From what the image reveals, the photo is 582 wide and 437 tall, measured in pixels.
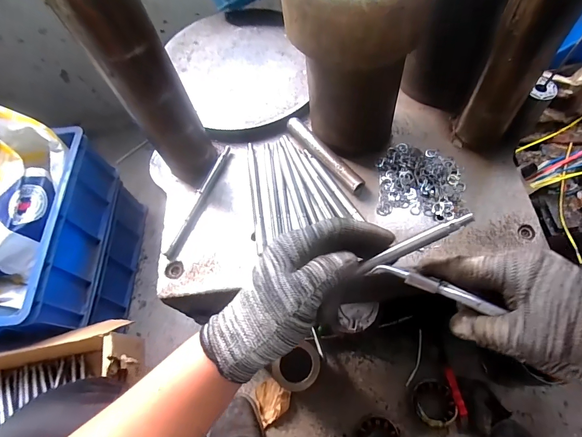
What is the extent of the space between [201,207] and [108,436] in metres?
0.258

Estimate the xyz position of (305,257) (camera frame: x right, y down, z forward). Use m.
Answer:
(0.012, 0.030, 0.267)

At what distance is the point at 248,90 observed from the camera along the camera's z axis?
51.7cm

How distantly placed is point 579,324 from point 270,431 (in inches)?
26.00

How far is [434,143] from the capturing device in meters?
0.463

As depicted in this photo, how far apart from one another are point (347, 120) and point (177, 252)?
25.5cm

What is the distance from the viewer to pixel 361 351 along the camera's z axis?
0.749 meters

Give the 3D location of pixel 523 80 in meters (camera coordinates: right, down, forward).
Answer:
(0.255, -0.151, 0.356)

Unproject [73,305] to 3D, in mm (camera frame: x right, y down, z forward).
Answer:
(-406, 164, 698)

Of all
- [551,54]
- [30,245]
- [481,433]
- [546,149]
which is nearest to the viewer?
[551,54]

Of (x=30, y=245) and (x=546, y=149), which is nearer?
(x=546, y=149)

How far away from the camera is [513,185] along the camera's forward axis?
41.7 centimetres

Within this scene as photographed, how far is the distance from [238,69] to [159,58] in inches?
8.25

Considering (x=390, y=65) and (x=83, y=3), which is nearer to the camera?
(x=83, y=3)

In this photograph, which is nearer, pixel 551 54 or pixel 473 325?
pixel 473 325

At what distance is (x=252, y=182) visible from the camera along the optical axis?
460 mm

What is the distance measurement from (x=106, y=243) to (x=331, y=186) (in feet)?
1.923

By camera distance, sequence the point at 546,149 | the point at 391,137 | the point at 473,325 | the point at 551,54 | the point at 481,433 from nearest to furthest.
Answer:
the point at 473,325 → the point at 551,54 → the point at 391,137 → the point at 546,149 → the point at 481,433

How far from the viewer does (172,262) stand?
0.429 metres

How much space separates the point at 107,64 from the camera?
1.067ft

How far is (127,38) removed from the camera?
0.312 meters

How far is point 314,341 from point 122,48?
2.019 feet

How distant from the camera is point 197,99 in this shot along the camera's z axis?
51.4 cm
